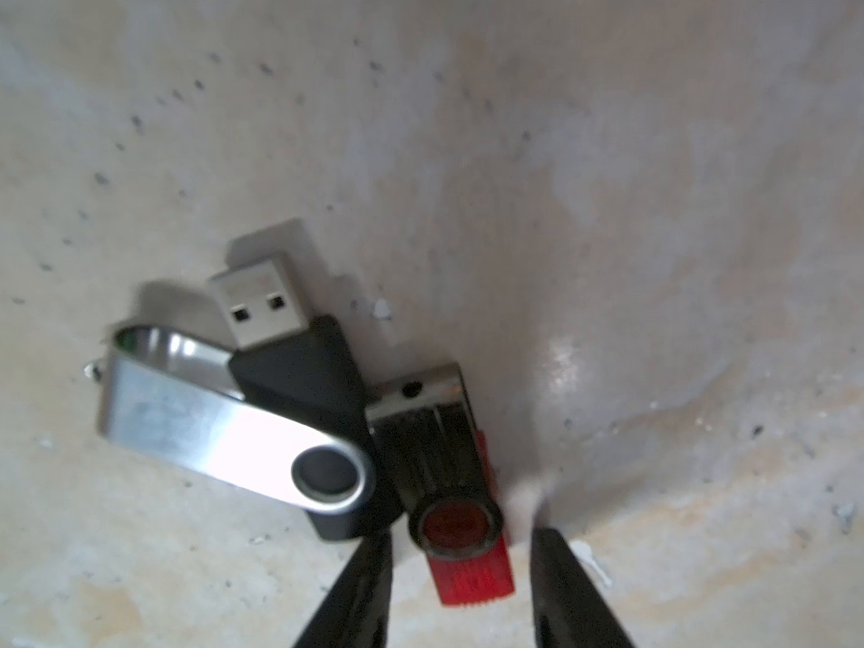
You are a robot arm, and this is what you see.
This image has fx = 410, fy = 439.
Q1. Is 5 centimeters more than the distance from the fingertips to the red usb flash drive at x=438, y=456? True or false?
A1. True.

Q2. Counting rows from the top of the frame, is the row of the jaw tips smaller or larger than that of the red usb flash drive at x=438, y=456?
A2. Larger.

